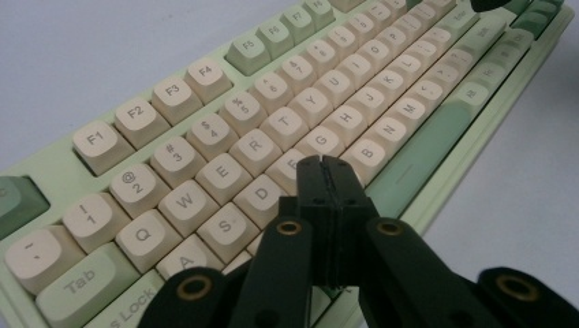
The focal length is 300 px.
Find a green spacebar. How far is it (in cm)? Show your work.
Position in the image: (392, 189)
Edge pixels: (404, 144), (433, 170)
Apparent size = √((433 - 404)² + (170 - 144)²) = 39 px
True size ≈ 1.7 cm
Distance = focal length × true size / apparent size = 300 × 1.7 / 39 = 13.1 cm
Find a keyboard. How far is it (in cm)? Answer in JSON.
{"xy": [378, 84], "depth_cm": 15.9}
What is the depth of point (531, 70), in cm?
18.4
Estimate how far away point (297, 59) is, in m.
0.16
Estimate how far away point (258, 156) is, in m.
0.13
